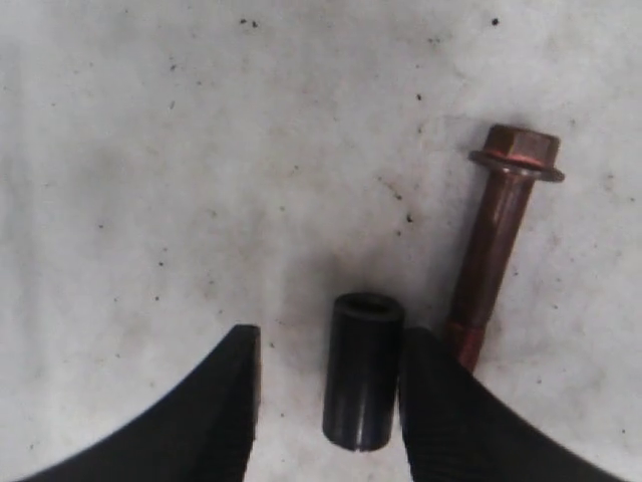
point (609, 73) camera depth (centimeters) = 12
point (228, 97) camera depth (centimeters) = 13
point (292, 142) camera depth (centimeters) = 13
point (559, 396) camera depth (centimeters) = 13
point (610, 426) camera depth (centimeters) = 13
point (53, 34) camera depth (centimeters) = 13
